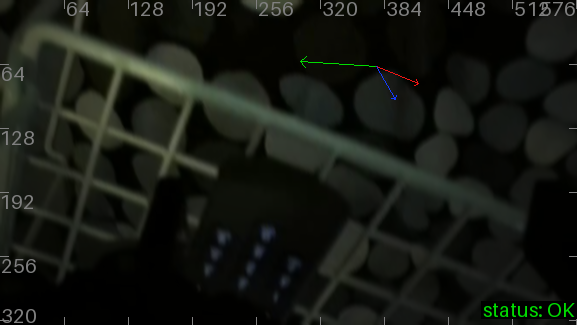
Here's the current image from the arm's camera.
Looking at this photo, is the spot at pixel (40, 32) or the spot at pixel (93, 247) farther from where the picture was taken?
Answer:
spot at pixel (93, 247)
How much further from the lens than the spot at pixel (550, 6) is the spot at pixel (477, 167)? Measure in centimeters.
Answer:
6.9
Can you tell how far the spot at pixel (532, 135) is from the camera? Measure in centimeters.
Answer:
38.6
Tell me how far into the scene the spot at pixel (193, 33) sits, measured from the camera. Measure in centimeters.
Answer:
37.8
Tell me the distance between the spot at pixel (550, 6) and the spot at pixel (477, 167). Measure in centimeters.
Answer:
10.9
